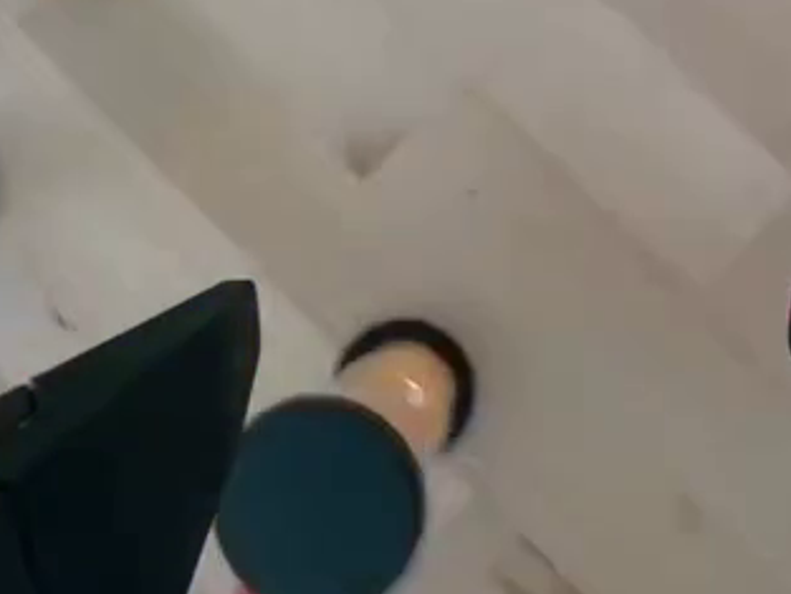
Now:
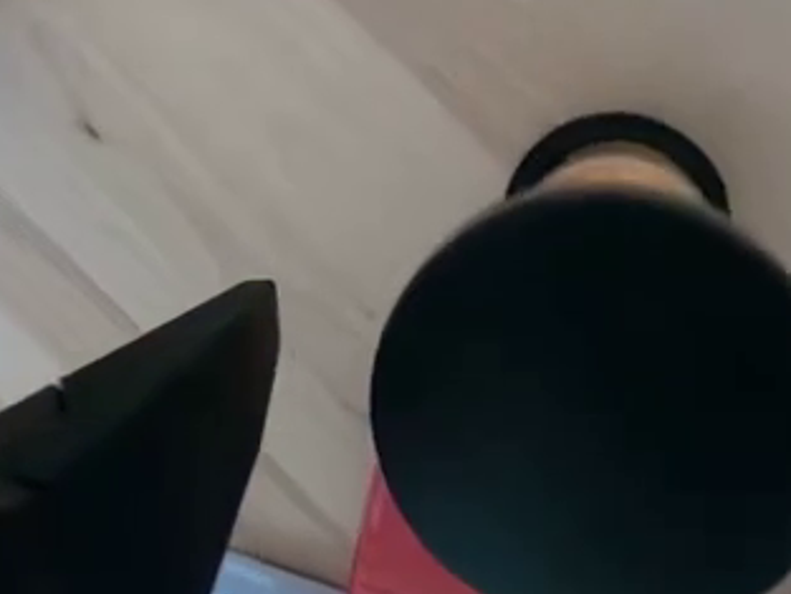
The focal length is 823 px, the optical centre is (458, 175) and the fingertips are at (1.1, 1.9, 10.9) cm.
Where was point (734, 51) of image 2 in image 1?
[479, 284]
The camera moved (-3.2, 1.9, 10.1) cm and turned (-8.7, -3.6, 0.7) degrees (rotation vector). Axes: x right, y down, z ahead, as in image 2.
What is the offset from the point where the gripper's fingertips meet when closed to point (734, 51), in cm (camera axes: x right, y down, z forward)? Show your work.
Match in image 1: (479, 284)
Lens distortion: small
Corrected for the turn = (479, 284) rotated by (8.7, 3.6, -0.7) degrees = (531, 158)
Parallax in x = 531 − 734 = -203 px
Pixels from centre = 531 − 458 = 73 px
Depth = (focal length × move right − pixels from centre × move ahead) / parallax = (823 × (-3.2) − 73 × 10.1) / (-203) = (-2633.6 − 737.3) / (-203) = -3370.9 / (-203) = 16.6 cm
Right of the camera = (x − centre x) × depth / focal length = (734 − 458) × 16.6 / 823 = 5.6 cm
Down from the camera = (y − centre y) × depth / focal length = (51 − 175) × 16.6 / 823 = -2.5 cm
From the fingertips = (right, down, depth) − fingertips = (5.6, -2.5, 16.6) − (1.1, 1.9, 10.9) = (4.5, -4.4, 5.7) cm
If I closed now, would that point be between the fingertips? no
